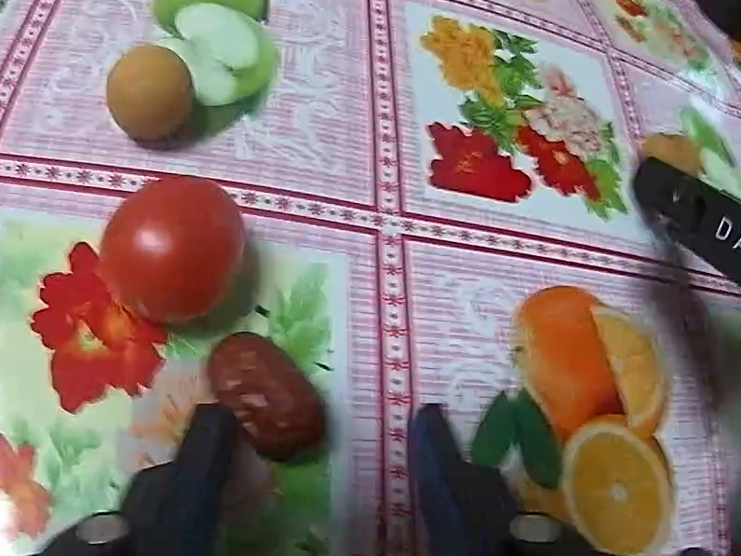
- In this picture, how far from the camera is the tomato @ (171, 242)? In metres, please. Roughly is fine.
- 0.12 metres
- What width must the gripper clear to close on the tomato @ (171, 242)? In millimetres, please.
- 30 millimetres
